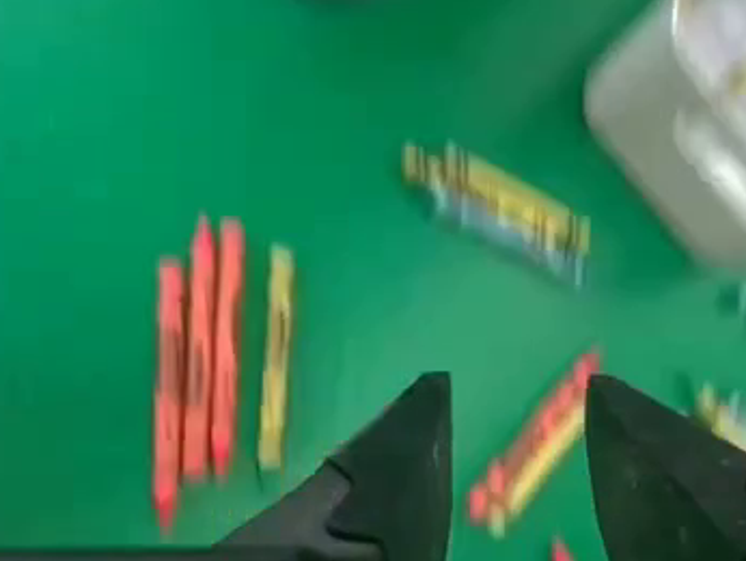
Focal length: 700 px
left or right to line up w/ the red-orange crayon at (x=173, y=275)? left
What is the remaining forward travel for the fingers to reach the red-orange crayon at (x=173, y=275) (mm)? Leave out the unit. 146
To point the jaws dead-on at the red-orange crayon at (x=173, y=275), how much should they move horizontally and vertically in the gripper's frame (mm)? left 116, down 30
